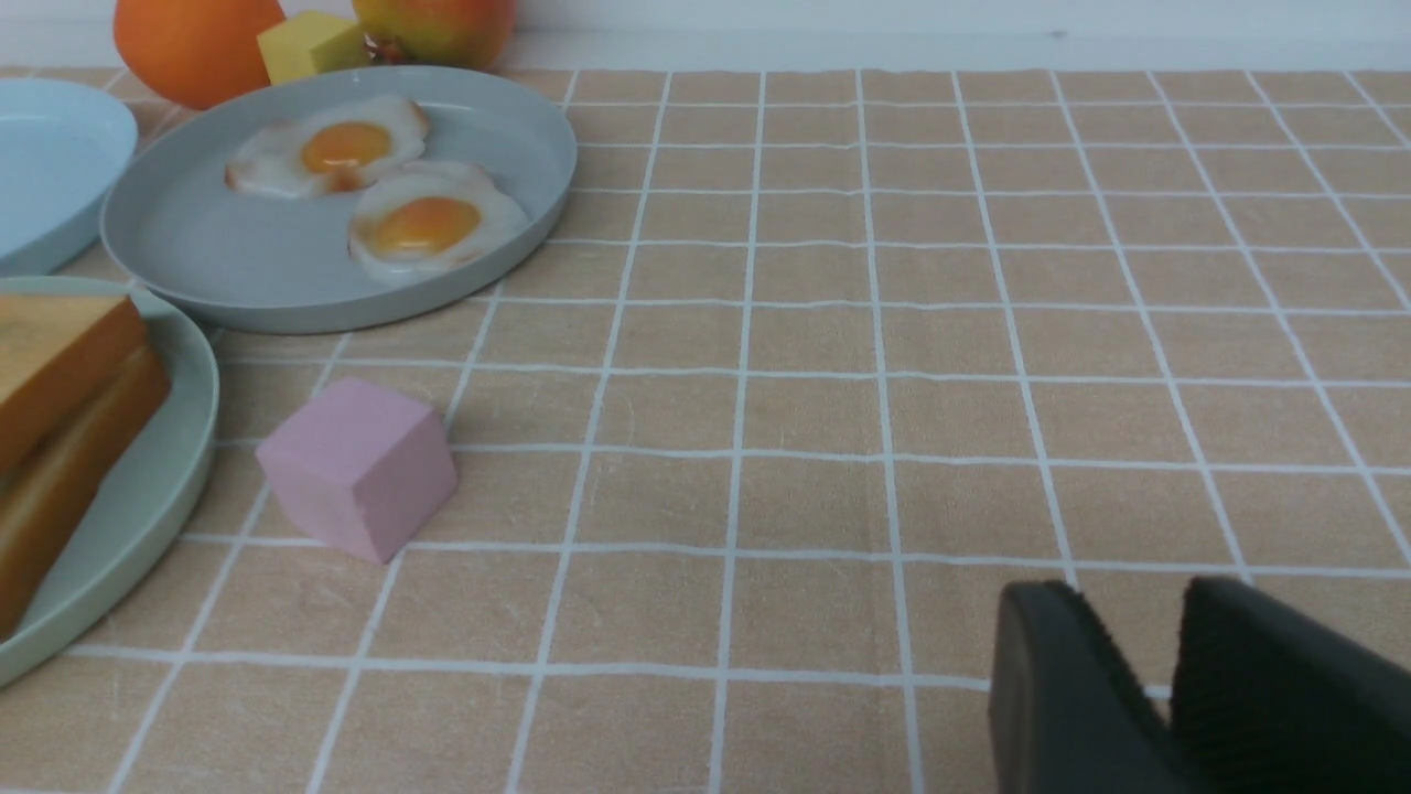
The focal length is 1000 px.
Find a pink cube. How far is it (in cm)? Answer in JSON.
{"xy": [359, 464], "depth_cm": 26.9}
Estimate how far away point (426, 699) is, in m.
0.26
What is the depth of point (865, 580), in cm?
28.1
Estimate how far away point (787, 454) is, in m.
0.32
